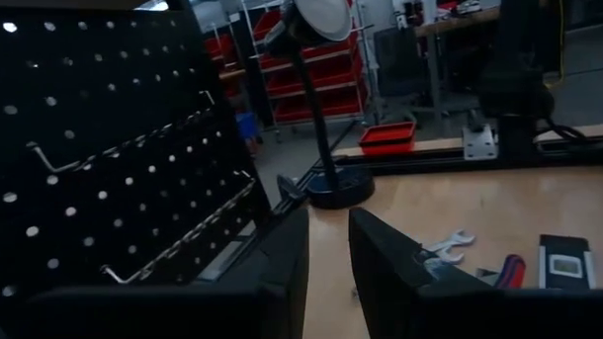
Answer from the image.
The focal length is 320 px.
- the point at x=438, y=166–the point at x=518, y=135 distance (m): 0.13
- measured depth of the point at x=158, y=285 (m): 0.35
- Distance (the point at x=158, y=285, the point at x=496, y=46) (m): 0.59
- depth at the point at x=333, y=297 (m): 0.37
